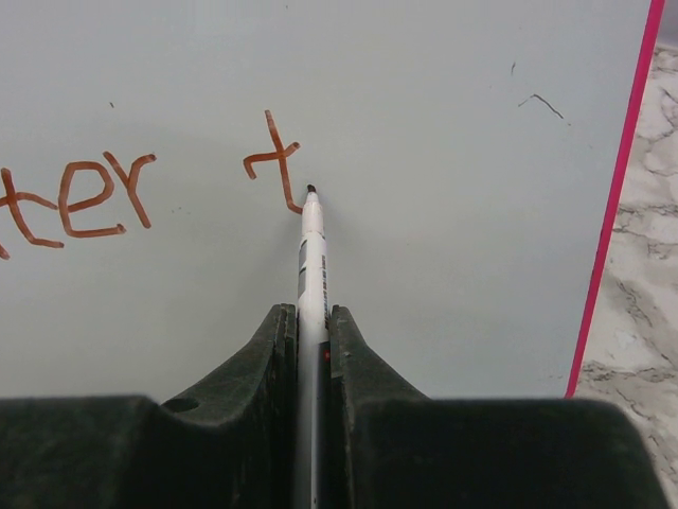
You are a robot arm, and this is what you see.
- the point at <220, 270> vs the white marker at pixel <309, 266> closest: The white marker at pixel <309, 266>
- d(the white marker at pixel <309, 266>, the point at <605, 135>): 0.154m
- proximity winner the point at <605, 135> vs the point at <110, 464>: The point at <110, 464>
